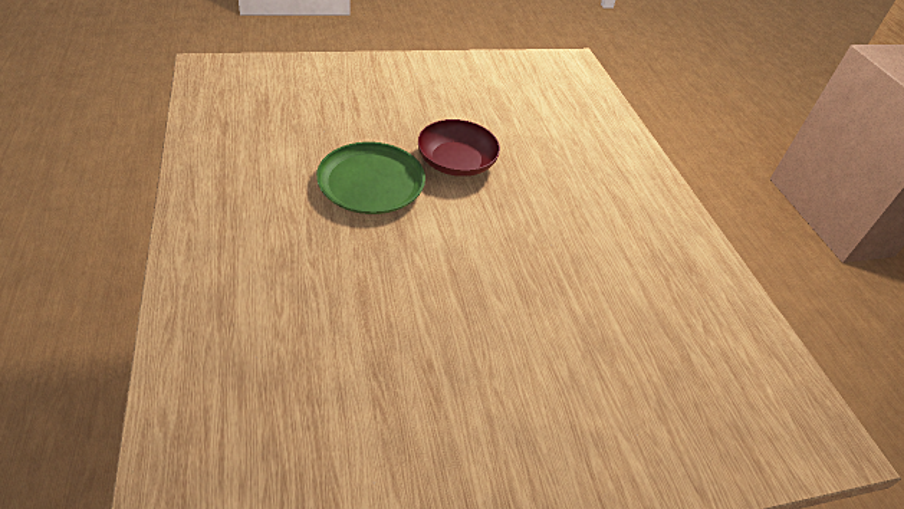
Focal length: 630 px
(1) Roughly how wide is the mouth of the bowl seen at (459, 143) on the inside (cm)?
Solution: 14.1
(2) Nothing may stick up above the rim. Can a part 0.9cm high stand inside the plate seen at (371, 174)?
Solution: yep
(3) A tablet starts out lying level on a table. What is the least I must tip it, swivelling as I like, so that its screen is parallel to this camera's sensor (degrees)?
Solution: 43
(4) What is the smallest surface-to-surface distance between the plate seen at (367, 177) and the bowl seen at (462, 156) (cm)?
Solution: 0.9
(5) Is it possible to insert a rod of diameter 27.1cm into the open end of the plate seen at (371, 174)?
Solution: nope
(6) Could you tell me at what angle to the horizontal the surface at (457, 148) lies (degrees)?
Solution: 1
